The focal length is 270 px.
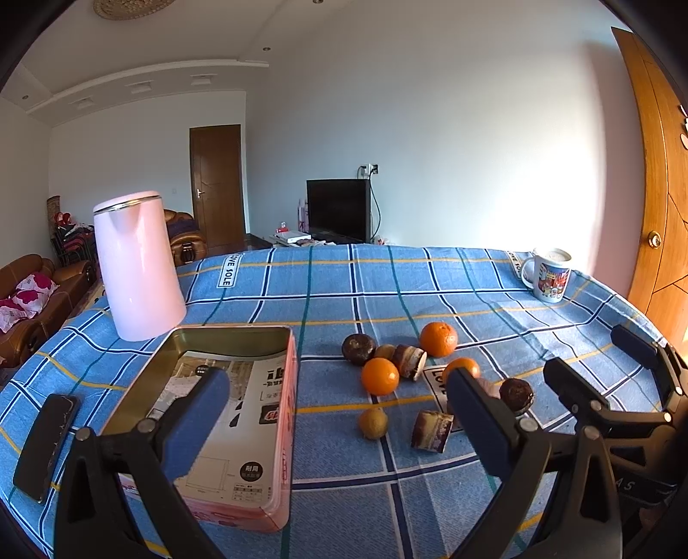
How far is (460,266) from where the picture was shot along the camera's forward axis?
49.3 cm

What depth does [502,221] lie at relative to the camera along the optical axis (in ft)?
3.630

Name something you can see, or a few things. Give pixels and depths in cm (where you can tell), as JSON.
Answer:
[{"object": "dark phone", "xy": [44, 447]}, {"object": "pink kettle", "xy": [135, 267], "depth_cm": 29.1}, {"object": "open pink tin", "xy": [275, 464], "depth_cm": 13.0}, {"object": "dark round fruit", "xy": [359, 349], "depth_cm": 28.5}, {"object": "checked tablecloth", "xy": [344, 494], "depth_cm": 14.8}, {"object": "small yellowish fruit", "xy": [373, 423], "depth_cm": 19.1}]

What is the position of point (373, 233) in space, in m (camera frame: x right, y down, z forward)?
(0.265, -0.443, 1.869)

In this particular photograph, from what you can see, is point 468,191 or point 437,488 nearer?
point 437,488

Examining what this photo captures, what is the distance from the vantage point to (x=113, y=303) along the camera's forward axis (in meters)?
0.293

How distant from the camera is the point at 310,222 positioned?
227.5 centimetres

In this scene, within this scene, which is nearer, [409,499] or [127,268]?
[409,499]

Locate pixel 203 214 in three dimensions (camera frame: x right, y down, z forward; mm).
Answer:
(-2178, -1301, 3780)

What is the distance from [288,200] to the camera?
290.8 centimetres

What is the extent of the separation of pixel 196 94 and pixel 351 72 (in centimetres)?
307.1

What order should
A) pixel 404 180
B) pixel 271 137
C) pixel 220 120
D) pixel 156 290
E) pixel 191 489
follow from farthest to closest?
pixel 220 120
pixel 271 137
pixel 404 180
pixel 156 290
pixel 191 489

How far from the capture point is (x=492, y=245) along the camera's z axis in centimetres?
119.1

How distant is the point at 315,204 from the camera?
212.7 centimetres

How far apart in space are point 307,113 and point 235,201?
239.7cm

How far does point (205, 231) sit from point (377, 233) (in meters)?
3.245

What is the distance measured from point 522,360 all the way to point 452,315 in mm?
138

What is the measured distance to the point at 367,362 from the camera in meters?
0.254
